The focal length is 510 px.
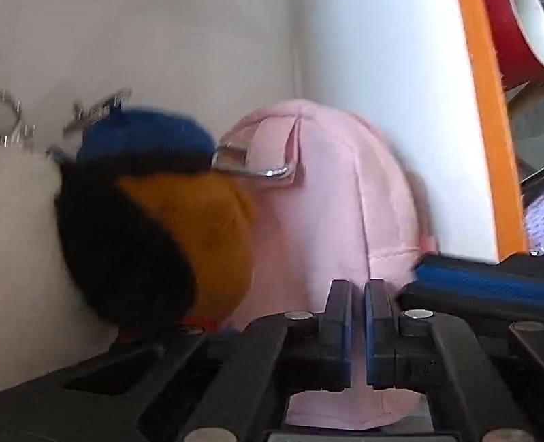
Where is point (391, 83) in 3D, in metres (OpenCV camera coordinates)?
(0.048, -0.056, 0.196)

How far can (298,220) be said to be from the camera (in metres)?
0.143

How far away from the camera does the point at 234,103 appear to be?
219 mm

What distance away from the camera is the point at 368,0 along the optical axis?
0.670 feet

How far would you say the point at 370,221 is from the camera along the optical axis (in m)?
0.137

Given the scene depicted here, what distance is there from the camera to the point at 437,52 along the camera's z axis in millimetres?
179

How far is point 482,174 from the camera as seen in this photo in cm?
16.4

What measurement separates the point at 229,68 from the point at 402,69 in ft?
0.256

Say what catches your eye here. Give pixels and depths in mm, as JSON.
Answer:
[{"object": "pink mini backpack", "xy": [340, 194], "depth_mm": 139}]

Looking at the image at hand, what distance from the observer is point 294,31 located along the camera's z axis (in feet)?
0.800

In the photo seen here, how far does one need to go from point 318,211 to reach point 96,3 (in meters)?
0.124

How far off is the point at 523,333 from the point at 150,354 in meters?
0.070

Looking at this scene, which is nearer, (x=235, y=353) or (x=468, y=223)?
(x=235, y=353)

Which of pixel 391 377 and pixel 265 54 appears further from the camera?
pixel 265 54

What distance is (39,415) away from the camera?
0.217 feet

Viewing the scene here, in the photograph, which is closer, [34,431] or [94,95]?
[34,431]

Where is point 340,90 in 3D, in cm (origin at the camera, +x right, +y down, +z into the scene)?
(3.0, -5.8, 21.8)
